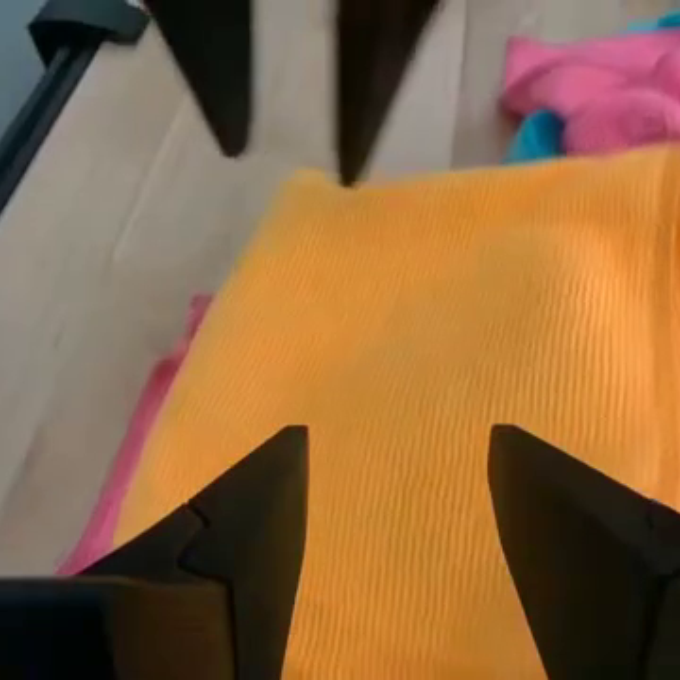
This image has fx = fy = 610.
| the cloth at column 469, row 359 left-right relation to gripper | Right. |
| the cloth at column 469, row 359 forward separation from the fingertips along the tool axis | 6.8 centimetres. |
